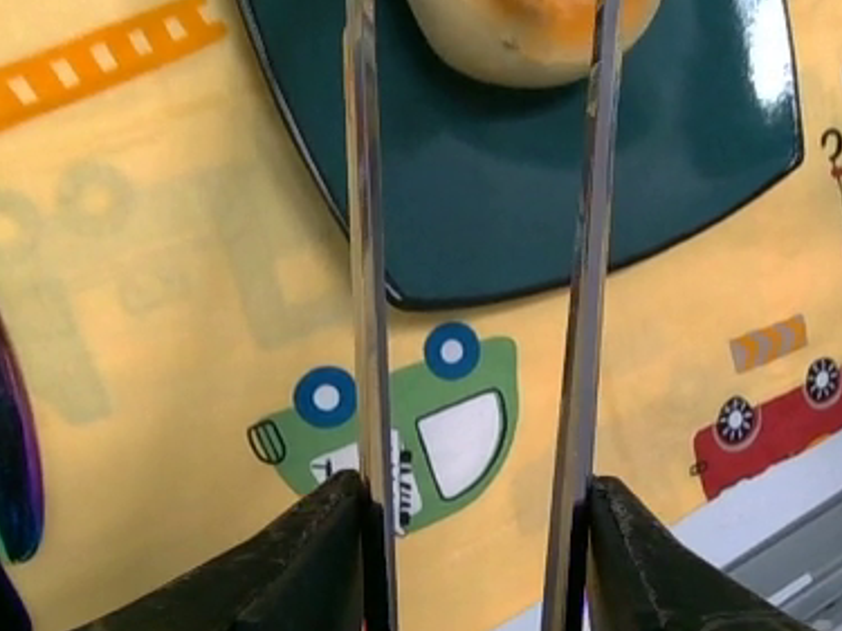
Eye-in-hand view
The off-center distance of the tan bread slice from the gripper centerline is 0.6 cm to the right.
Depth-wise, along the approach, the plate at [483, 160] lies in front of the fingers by 13.0 cm.
